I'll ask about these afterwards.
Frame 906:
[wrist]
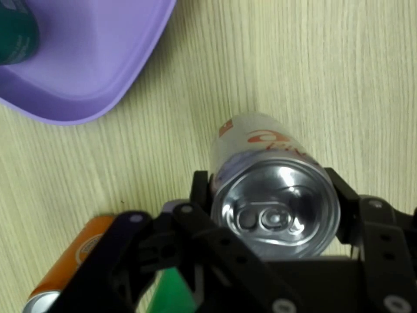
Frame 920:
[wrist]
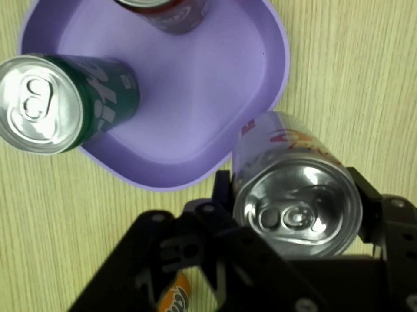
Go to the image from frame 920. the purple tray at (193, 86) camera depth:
0.277 m
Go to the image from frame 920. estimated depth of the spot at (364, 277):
0.085 m
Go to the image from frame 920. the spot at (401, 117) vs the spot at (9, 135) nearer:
the spot at (9, 135)
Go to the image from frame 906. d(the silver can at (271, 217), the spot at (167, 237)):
0.049 m
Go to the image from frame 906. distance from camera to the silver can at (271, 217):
0.139 m
